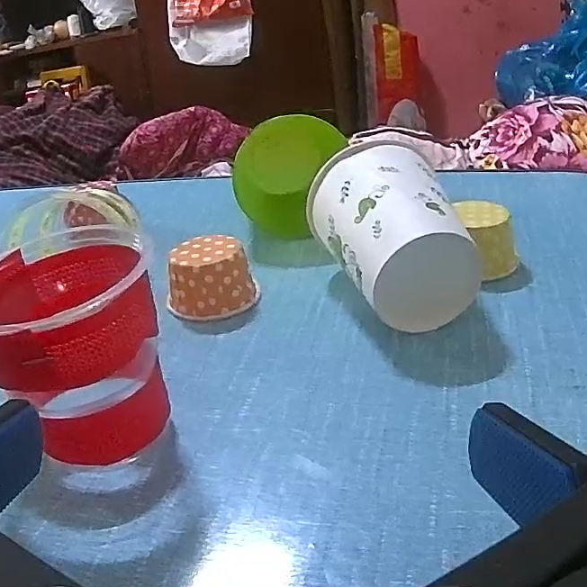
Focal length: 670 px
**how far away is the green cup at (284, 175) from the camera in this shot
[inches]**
14.9

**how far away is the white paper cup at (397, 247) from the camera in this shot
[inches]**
10.3

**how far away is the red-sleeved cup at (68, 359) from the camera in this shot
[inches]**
7.7

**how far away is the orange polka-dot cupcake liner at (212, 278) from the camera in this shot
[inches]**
12.4

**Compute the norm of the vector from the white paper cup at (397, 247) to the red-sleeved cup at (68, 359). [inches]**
5.3

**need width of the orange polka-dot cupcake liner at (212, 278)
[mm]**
41

